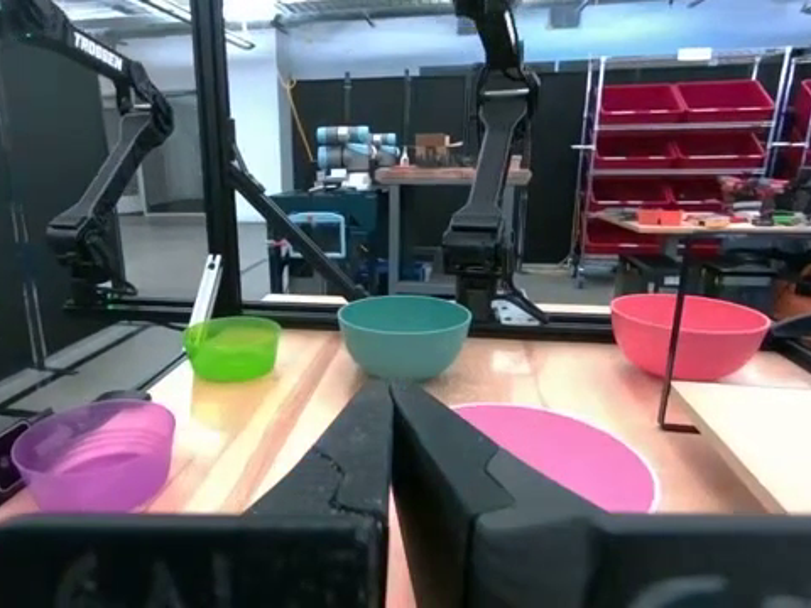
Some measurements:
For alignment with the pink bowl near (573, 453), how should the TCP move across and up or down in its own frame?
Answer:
right 15.1 cm; down 16.2 cm
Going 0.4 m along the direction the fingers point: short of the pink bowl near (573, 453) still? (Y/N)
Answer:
N
